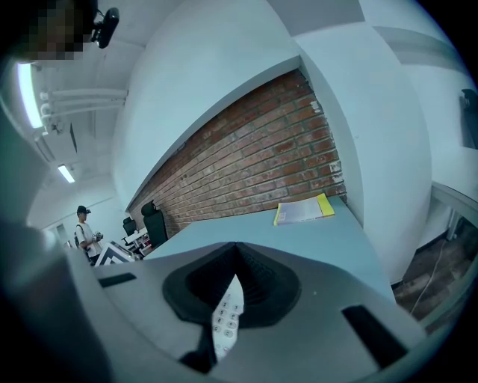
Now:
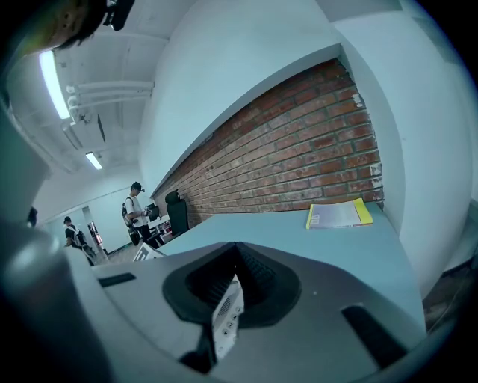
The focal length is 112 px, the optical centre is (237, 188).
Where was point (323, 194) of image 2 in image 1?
[288, 193]
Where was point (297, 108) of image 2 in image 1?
[260, 117]
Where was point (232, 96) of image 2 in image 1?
[201, 108]
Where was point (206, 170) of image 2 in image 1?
[180, 179]
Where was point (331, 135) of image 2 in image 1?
[291, 140]
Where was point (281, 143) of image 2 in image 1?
[247, 151]
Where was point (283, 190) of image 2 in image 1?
[252, 193]
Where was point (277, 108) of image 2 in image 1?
[242, 119]
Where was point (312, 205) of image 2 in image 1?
[280, 204]
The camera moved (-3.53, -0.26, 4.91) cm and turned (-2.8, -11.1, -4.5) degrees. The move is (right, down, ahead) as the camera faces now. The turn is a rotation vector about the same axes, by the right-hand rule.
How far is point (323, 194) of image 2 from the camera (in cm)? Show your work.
Same point in image 1: (288, 193)
Lens distortion: too large to triangulate
Estimated depth ≈ 48.8 cm
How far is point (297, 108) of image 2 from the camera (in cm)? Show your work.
Same point in image 1: (260, 117)
Lens distortion: too large to triangulate
Estimated depth ≈ 43.8 cm
